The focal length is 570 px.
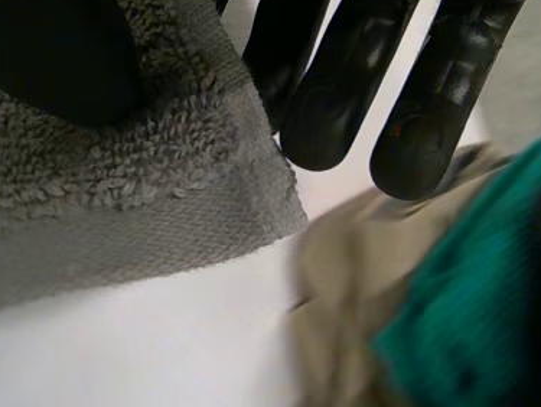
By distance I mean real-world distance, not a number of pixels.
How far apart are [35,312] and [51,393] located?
2.7 cm

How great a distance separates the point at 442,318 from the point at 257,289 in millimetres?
96

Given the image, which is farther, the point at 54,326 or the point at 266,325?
the point at 266,325

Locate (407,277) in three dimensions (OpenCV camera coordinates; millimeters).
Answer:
(60, 33, 255)

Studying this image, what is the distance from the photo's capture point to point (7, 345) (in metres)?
0.178

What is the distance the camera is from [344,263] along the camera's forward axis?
0.277m

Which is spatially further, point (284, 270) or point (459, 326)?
point (284, 270)

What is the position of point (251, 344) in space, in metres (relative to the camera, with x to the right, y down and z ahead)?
(-0.009, 0.066, 0.269)

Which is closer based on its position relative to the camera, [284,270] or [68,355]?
[68,355]

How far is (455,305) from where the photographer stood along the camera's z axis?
211 mm

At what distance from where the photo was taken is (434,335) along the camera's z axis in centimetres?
21.3

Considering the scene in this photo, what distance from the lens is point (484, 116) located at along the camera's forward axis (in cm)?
64.4

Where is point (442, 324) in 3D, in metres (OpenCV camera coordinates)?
(0.062, 0.044, 0.211)

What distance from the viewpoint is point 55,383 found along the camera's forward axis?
189 mm

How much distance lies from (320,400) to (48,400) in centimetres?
14.5

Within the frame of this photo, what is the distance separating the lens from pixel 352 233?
0.280 metres

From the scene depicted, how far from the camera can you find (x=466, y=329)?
0.679 ft

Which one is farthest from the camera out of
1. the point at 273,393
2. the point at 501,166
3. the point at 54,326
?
the point at 501,166

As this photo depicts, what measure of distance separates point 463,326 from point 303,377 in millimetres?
111

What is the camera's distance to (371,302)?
0.265 meters

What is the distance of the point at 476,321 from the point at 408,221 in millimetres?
62

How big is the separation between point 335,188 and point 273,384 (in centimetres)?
12.9

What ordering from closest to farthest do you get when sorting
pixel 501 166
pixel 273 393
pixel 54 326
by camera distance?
pixel 54 326
pixel 273 393
pixel 501 166
